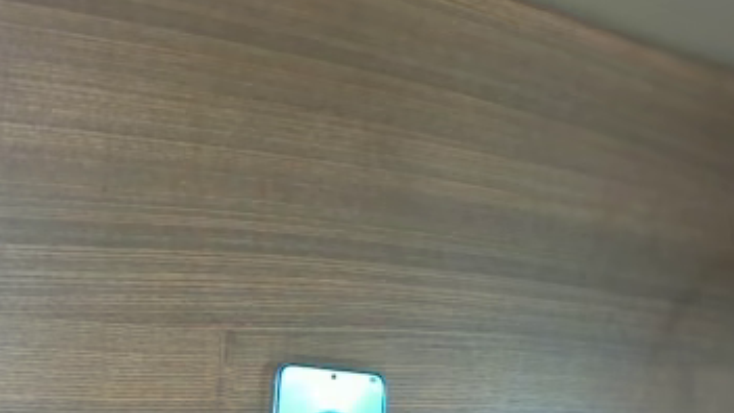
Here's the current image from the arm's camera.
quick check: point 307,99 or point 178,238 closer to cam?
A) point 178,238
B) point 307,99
A

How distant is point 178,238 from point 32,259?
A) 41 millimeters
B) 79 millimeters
B

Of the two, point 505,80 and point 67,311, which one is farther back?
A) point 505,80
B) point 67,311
A

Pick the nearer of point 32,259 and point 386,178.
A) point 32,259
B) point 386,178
A

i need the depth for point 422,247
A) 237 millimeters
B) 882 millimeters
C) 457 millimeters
C

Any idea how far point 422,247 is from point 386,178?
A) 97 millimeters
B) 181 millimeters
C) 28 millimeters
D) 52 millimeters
D

